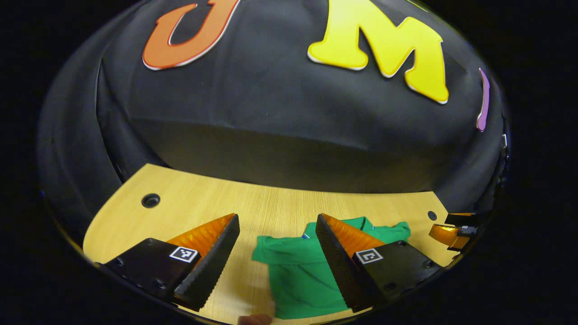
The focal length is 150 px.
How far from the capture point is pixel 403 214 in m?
0.32

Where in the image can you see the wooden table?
(189,216)

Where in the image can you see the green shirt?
[298, 270]

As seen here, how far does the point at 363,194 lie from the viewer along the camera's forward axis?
1.261ft

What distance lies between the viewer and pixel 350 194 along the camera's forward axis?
1.236 ft
